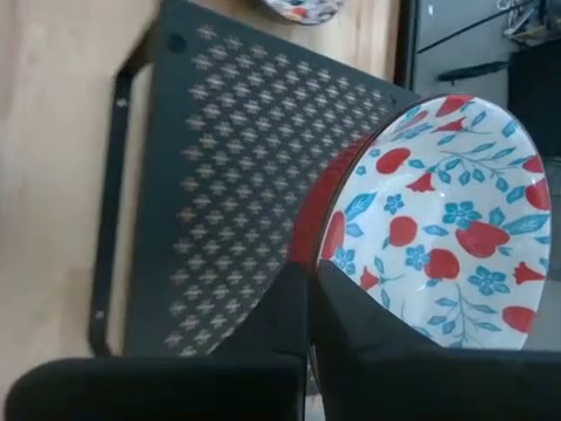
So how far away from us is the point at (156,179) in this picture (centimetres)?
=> about 17.9 cm
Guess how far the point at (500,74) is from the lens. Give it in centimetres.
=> about 223.3 cm
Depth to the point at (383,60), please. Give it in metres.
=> about 0.464 m
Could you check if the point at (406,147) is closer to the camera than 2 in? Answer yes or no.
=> no
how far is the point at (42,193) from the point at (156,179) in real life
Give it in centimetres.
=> about 14.4 cm
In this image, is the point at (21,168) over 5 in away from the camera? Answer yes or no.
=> yes
